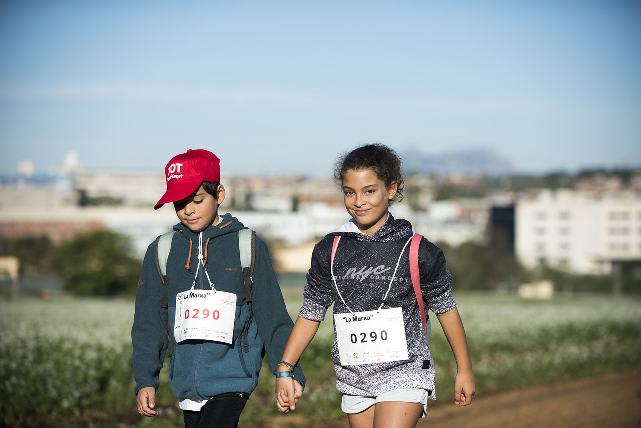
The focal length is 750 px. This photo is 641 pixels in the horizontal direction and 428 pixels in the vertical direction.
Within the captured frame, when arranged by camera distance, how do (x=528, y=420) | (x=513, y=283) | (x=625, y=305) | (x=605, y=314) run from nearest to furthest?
(x=528, y=420) → (x=605, y=314) → (x=625, y=305) → (x=513, y=283)

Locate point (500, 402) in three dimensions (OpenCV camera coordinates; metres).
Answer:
(2.53, 2.66, 10.58)

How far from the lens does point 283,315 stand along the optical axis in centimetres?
396

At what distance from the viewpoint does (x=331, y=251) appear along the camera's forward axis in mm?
3883

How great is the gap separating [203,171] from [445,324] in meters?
1.47

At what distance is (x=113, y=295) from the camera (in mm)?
61562

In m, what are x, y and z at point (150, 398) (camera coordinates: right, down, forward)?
(-0.85, 0.92, 3.76)

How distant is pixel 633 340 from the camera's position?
16.9 meters

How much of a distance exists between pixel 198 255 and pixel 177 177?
42 centimetres

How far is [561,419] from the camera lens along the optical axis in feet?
30.6

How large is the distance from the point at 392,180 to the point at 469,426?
18.9 ft

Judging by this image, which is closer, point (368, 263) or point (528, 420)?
point (368, 263)

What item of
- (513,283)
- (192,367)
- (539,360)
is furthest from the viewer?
(513,283)

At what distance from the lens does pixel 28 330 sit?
1193 cm

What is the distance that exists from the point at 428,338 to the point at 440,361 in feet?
27.6

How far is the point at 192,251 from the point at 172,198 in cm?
32

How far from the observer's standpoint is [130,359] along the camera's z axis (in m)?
8.79

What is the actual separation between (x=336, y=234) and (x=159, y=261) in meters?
0.94

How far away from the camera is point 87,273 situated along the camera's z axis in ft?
203

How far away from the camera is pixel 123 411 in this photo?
7.70 m

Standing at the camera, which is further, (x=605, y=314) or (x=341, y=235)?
(x=605, y=314)

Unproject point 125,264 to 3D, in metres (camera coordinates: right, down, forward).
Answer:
(-17.64, 4.54, 67.81)
